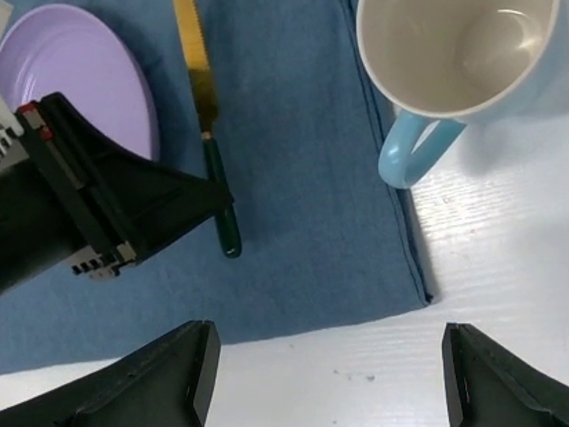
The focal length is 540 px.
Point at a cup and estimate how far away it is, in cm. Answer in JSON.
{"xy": [461, 13], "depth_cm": 28.2}
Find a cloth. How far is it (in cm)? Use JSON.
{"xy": [329, 260], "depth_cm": 36.2}
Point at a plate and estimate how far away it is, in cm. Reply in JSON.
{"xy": [58, 50], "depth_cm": 44.1}
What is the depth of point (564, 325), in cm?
30.7
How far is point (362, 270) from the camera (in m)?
0.35
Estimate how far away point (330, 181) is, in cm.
35.3
